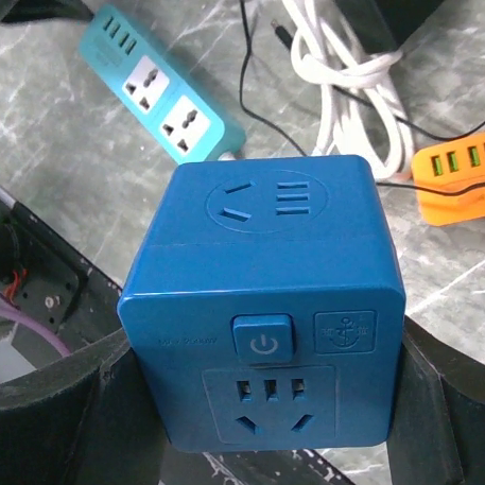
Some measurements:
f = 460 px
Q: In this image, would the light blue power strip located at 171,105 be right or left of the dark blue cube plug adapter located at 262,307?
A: left
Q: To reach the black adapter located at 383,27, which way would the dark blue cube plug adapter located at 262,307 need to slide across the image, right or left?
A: right
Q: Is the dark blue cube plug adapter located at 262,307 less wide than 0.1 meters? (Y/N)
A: Y.
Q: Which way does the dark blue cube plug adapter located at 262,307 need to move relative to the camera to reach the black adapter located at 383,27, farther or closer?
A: farther
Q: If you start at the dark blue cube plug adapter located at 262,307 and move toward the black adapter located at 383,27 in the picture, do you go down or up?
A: up
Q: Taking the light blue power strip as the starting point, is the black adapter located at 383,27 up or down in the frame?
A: up
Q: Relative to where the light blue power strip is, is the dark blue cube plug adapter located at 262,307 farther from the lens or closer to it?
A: closer
